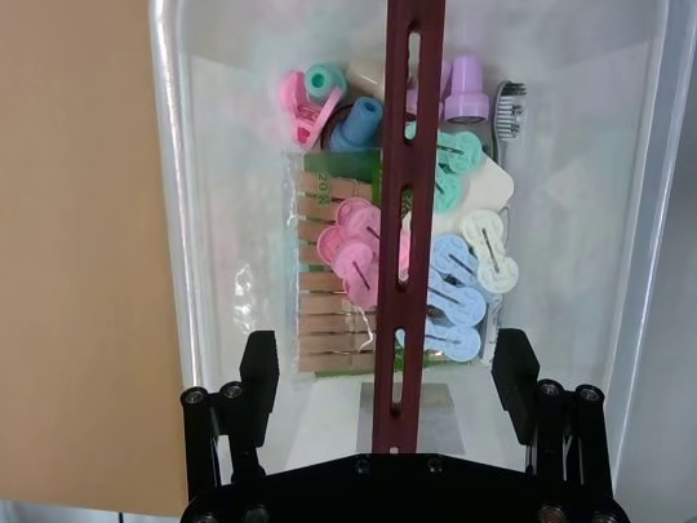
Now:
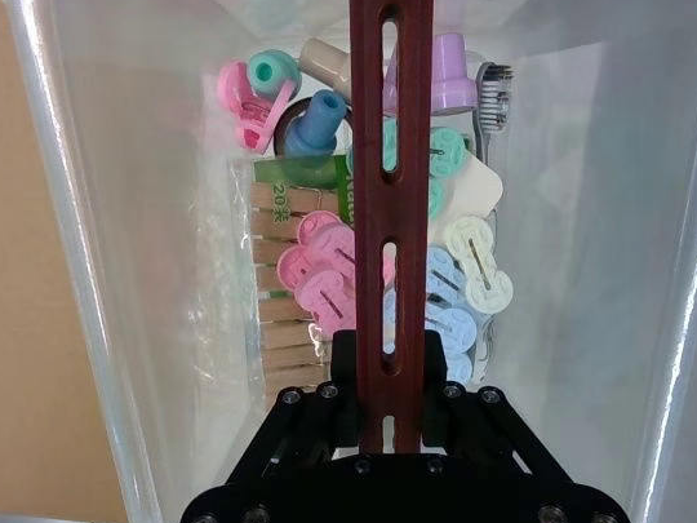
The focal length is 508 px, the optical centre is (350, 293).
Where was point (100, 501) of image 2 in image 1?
[120, 491]
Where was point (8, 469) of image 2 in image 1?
[24, 460]
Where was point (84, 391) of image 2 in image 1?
[92, 382]
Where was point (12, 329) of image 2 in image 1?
[12, 320]
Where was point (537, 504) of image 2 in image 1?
on the gripper
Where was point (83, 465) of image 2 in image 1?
[97, 456]
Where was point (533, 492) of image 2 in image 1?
on the gripper
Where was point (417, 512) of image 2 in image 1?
on the gripper
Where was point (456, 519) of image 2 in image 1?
on the gripper
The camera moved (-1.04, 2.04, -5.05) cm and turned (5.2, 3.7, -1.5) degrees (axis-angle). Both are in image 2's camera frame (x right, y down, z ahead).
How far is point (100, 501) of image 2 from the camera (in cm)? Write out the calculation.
Match in image 1: (120, 491)
Lens distortion: small
Corrected for the turn = (120, 491) rotated by (-5.2, -3.7, 1.5) degrees = (62, 547)
Shift in y = 547 - 501 = 46 px
Pixels from centre = 547 - 293 = 254 px
Depth = (focal length * move down - pixels from centre * move ahead) / shift = (508 * 2.04 - 254 * (-5.05)) / 46 = (1036.32 - (-1282.7)) / 46 = 2319.02 / 46 = 50.4 cm
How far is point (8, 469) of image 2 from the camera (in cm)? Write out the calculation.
Match in image 1: (24, 460)
Lens distortion: small
Corrected for the turn = (24, 460) rotated by (-5.2, -3.7, 1.5) degrees = (-43, 512)
Shift in x = -43 - 8 = -51 px
Pixels from centre = -43 - 350 = -393 px
Depth = (focal length * move right - pixels from centre * move ahead) / shift = (508 * (-1.04) - (-393) * (-5.05)) / (-51) = (-528.32 - 1984.65) / (-51) = -2512.97 / (-51) = 49.3 cm
